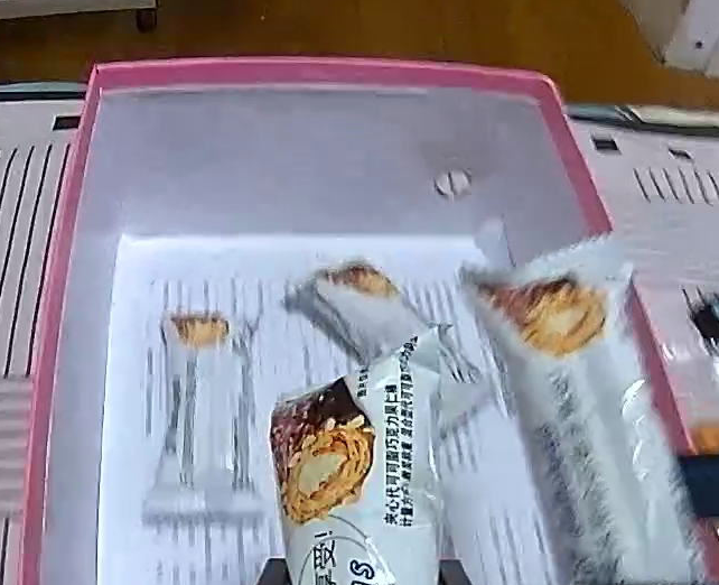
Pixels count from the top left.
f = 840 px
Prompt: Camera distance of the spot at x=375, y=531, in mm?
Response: 134 mm.

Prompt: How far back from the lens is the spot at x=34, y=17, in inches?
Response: 48.5 in.

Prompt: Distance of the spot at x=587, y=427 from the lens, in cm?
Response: 17.7 cm.

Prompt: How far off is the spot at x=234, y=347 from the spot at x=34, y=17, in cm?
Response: 108.1 cm.

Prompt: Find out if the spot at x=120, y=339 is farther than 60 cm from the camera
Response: Nope.

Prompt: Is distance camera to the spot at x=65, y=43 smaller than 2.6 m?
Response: Yep.

